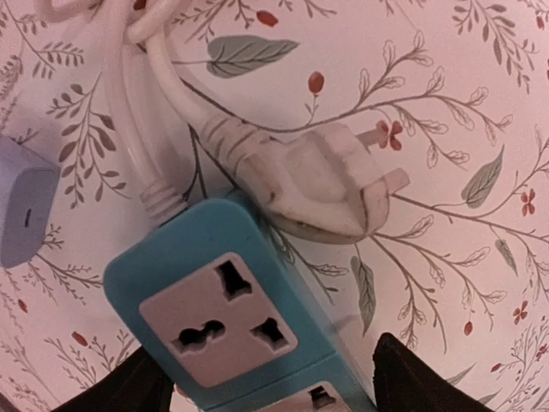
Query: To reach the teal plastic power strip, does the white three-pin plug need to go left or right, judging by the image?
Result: left
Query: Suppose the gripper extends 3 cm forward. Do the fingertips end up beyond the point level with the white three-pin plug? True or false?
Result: true
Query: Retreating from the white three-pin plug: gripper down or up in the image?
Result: down
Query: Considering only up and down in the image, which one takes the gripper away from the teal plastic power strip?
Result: down
